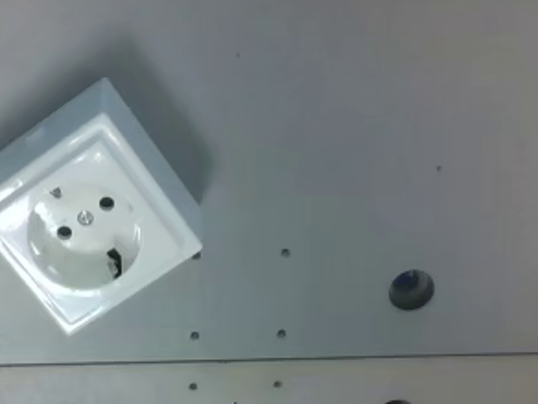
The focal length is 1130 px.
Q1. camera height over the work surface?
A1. approx. 41.5 centimetres

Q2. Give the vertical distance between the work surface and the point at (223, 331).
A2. approx. 0.0 centimetres

